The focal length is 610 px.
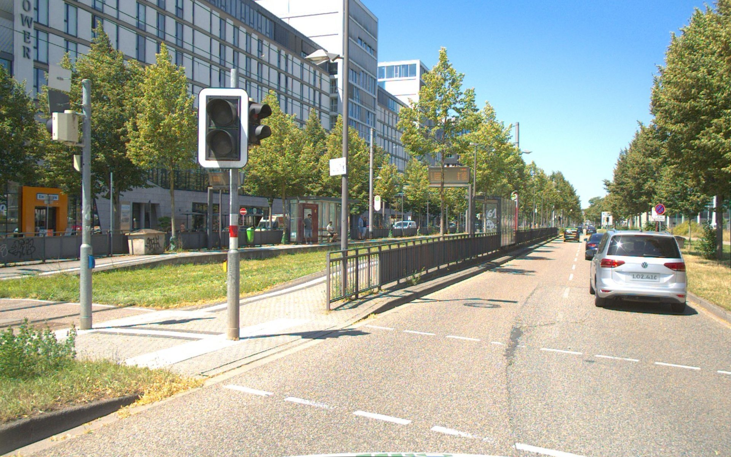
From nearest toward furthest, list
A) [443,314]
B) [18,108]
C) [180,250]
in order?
[443,314] < [180,250] < [18,108]

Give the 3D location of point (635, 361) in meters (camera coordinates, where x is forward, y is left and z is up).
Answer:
(7.70, -3.31, -1.64)

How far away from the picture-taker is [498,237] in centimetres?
3193

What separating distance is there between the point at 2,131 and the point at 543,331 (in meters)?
28.8

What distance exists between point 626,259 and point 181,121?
61.5ft

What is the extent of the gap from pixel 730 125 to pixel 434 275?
15.8 metres

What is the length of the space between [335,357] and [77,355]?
9.50 ft

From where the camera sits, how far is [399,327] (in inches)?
389

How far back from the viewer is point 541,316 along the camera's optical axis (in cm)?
1176

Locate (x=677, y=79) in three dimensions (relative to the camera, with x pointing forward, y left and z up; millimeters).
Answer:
(27388, -13643, 6185)

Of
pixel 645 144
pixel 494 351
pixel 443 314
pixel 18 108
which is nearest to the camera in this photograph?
pixel 494 351

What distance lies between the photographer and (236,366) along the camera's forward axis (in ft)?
22.3

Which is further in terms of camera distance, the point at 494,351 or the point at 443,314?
the point at 443,314

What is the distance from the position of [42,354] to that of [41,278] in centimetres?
1205

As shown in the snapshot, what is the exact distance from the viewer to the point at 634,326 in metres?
10.7

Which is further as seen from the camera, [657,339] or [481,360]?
[657,339]

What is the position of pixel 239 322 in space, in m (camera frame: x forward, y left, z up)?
(9.86, 2.12, -1.49)

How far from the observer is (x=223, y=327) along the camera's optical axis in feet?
30.9

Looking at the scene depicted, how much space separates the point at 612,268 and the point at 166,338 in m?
8.58

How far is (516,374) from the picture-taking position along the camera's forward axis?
22.6ft

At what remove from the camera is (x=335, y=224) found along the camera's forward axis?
40805 mm

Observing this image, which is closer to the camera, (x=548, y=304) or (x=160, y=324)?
(x=160, y=324)

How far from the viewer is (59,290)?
1379cm
